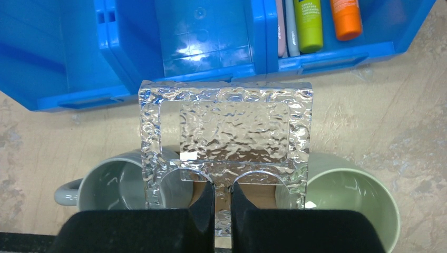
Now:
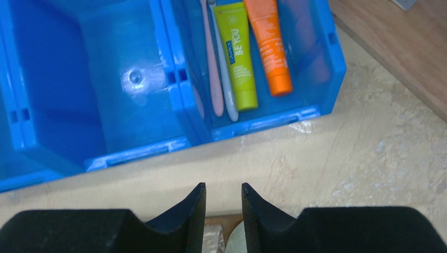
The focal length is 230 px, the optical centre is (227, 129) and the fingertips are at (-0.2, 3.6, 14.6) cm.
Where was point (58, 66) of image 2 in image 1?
out of view
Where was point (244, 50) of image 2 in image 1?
out of view
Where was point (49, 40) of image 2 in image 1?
out of view
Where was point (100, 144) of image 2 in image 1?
[158, 68]
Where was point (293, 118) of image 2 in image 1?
[364, 55]
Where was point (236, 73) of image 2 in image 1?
[304, 9]
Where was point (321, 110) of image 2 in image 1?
[395, 48]
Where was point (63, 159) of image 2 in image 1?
[136, 70]
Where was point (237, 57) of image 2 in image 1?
out of view
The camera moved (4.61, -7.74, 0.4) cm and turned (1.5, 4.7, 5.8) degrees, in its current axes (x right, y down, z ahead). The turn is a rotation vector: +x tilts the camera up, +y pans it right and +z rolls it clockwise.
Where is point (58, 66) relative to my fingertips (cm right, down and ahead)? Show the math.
Match in image 1: out of view, so can't triangulate
Depth ≈ 26.0 cm
Right of the camera ≈ -19.4 cm
Down from the camera ≈ -7.2 cm
From the fingertips = (right, down, depth) - fingertips = (-19.4, -7.2, 26.0) - (-0.2, 3.6, 14.6) = (-19.2, -10.8, 11.4) cm
Between the fingers? no
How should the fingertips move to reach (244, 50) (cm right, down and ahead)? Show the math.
Match in image 1: out of view, so can't triangulate
Depth ≈ 29.3 cm
Right of the camera = (x - centre x) · depth / focal length = (244 - 227) · 29.3 / 230 = 2.2 cm
Down from the camera = (y - centre y) · depth / focal length = (50 - 129) · 29.3 / 230 = -10.1 cm
From the fingertips = (right, down, depth) - fingertips = (2.2, -10.1, 29.3) - (-0.2, 3.6, 14.6) = (2.4, -13.7, 14.7) cm
Between the fingers? no
